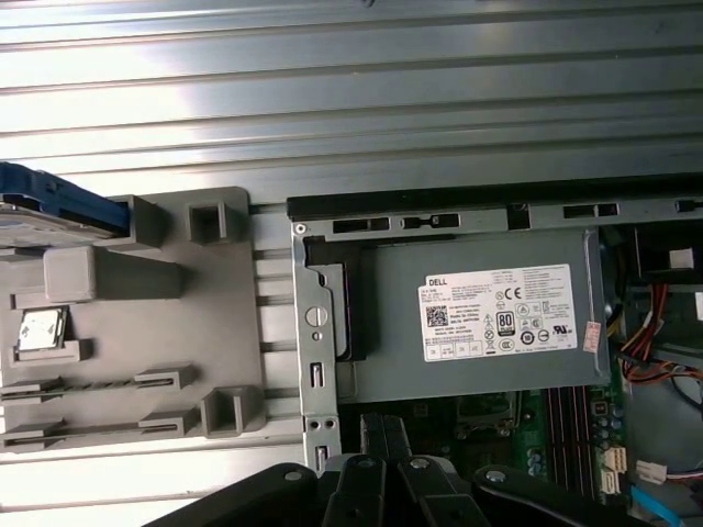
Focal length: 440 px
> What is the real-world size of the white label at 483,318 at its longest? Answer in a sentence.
From one end to the other, the white label at 483,318 is roughly 77 millimeters.
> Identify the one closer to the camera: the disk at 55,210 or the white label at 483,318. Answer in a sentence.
The nearer to the camera, of the disk at 55,210 and the white label at 483,318, is the white label.
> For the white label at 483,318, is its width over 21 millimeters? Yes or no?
yes
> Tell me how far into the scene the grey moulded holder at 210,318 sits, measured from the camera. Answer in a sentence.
The camera sees the grey moulded holder at 210,318 at a depth of 365 millimeters.
